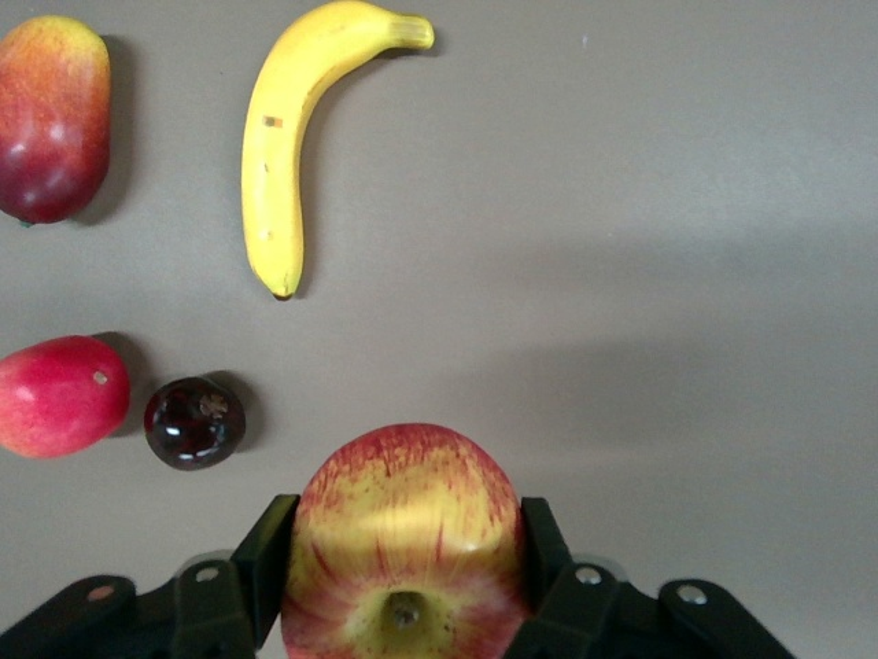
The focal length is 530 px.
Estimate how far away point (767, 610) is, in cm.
39.7
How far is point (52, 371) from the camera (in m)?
0.314
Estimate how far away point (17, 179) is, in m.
0.307
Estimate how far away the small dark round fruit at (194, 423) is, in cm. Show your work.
Physical span ≈ 5.9 cm
Endpoints: (180, 379), (209, 466)
Span in pixels = √((209 − 180)² + (466 − 379)²) = 92 px
Depth = focal length × physical span / span in pixels = 530 × 5.9 / 92 = 34.0 cm
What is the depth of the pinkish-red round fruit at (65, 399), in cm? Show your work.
Physical span ≈ 7.4 cm
Endpoints: (65, 337), (65, 455)
Span in pixels = 455 − 337 = 118 px
Depth = focal length × physical span / span in pixels = 530 × 7.4 / 118 = 33.2 cm
